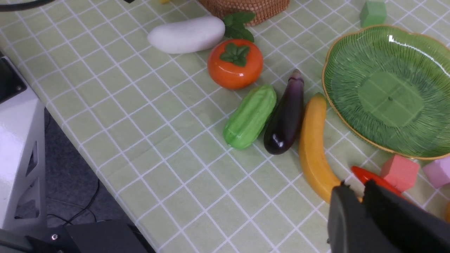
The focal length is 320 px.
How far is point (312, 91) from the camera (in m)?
0.534
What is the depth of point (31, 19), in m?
0.578
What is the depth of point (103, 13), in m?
0.594
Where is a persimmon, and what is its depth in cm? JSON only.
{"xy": [235, 59], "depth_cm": 48.3}
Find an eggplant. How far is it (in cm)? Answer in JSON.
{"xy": [285, 121], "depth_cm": 46.2}
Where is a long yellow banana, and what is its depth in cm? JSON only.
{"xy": [322, 180], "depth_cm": 42.9}
